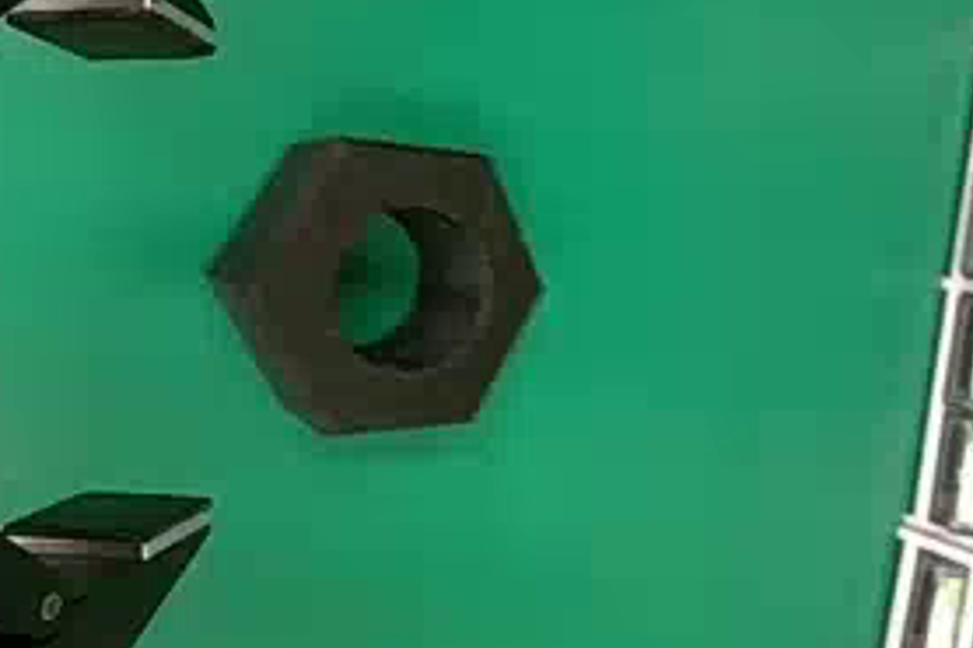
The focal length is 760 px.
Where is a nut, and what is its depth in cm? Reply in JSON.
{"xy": [288, 285], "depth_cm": 20.5}
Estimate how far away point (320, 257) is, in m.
0.21
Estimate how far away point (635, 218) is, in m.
0.34
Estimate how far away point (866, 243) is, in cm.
44.9
